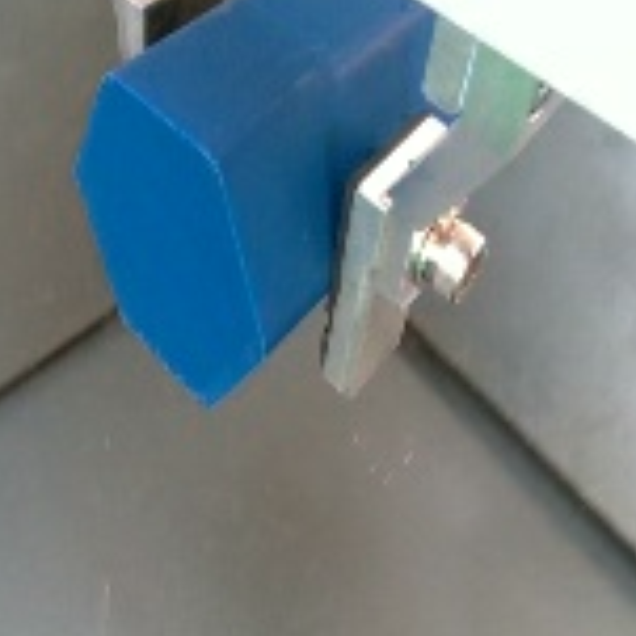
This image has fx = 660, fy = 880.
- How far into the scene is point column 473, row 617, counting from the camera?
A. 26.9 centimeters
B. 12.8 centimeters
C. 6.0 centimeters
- A.
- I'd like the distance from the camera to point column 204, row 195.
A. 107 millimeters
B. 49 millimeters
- A.
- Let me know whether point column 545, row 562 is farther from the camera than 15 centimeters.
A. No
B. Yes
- B.
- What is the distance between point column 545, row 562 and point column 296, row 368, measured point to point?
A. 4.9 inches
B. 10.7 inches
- A.
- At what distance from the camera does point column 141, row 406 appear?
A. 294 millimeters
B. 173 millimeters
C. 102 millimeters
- A.
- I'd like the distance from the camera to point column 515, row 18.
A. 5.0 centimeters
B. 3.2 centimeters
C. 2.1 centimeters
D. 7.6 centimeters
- D.
